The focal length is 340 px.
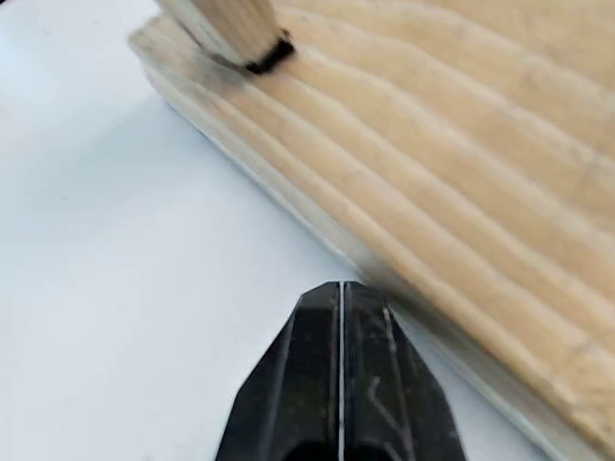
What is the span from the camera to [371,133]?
91 mm

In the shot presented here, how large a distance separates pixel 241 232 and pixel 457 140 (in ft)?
0.223

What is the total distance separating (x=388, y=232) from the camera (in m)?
0.076

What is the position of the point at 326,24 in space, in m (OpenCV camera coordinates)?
(0.006, -0.062, 0.109)

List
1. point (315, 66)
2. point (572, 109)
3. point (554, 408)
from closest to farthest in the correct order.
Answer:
point (554, 408)
point (572, 109)
point (315, 66)

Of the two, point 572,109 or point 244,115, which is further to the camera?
point 244,115

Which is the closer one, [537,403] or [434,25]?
[537,403]

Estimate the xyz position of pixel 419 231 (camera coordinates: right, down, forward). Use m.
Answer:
(0.025, 0.000, 0.075)

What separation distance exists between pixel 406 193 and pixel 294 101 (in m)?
0.046

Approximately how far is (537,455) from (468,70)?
93 mm

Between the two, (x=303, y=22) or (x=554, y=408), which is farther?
(x=303, y=22)

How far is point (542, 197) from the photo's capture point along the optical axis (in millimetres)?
71

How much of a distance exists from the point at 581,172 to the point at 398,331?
0.168ft

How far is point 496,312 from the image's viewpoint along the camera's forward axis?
65 millimetres

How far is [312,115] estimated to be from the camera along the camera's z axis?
0.331 ft

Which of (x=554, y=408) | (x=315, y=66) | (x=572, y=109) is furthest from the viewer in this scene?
(x=315, y=66)

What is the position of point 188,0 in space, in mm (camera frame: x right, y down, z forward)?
(-30, -58, 94)

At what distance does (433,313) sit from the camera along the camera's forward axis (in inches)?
2.52

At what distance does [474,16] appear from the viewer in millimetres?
90

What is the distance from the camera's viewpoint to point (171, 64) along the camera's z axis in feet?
0.423

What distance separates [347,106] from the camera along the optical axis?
0.099 meters

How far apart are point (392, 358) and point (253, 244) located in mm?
61

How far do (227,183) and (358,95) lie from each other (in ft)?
0.175
